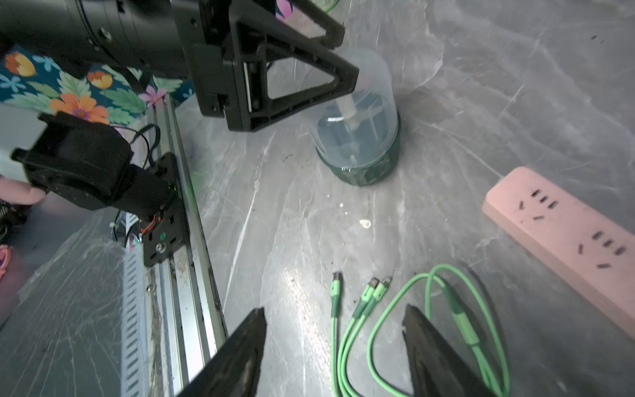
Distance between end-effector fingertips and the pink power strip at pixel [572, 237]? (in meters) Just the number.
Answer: 0.189
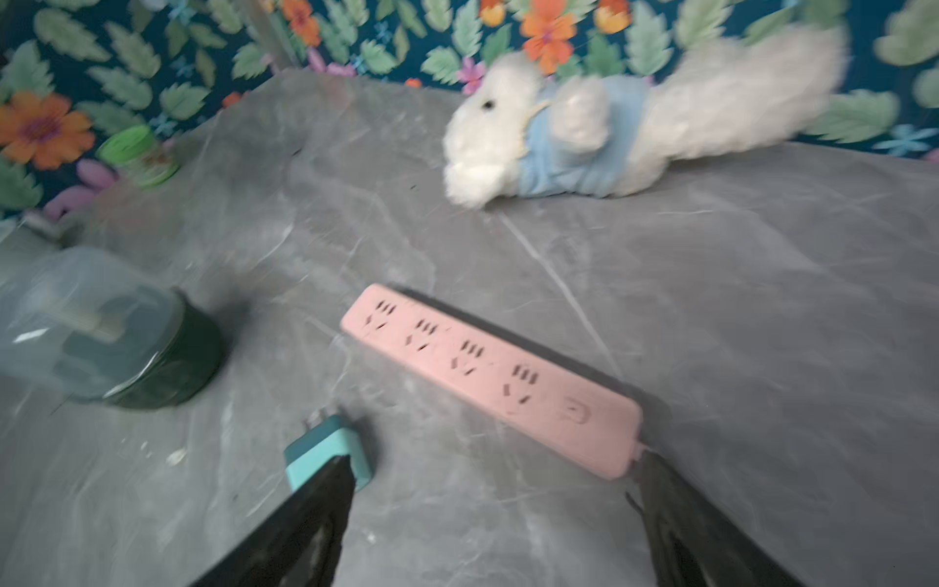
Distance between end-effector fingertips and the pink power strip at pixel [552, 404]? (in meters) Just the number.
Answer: 0.122
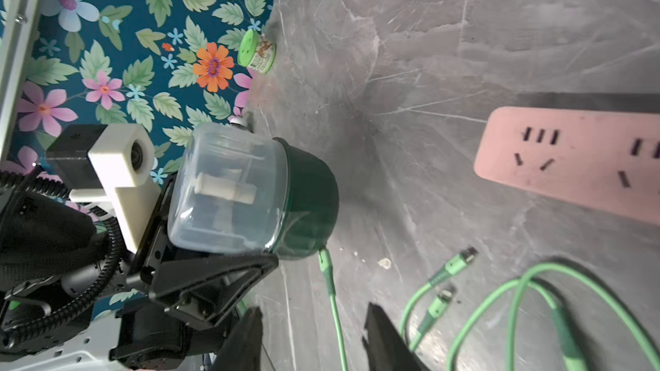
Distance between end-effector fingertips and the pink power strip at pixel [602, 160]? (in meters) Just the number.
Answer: 0.157
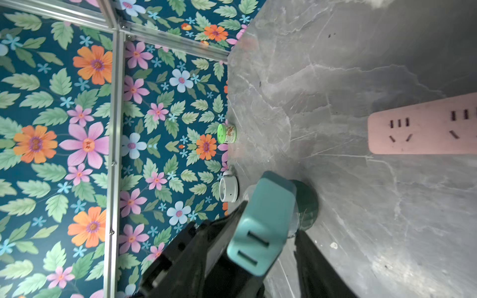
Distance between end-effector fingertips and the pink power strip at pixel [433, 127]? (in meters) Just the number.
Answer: 0.181
